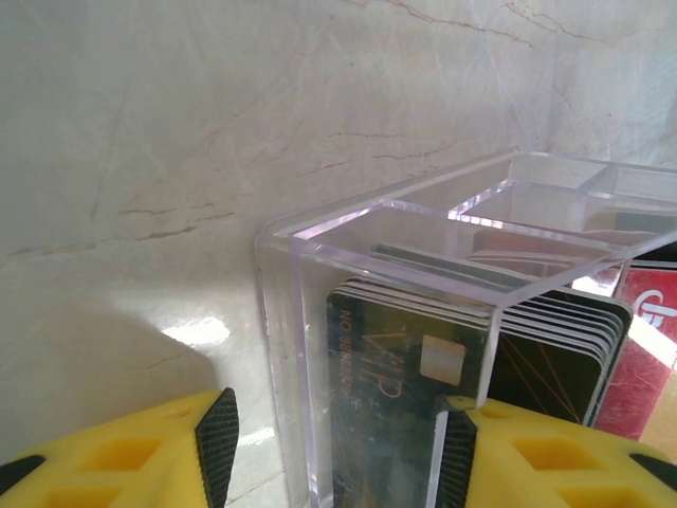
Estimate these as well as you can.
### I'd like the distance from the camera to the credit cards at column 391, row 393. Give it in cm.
Its depth is about 9.1 cm.

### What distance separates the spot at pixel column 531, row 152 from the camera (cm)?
Around 14.3 cm.

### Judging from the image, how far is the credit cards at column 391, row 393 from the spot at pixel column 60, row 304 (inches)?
Approximately 2.6 in.

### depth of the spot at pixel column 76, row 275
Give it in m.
Around 0.068 m.

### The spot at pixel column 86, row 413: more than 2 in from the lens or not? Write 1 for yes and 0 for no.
1

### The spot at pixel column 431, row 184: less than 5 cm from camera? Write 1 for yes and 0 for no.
0

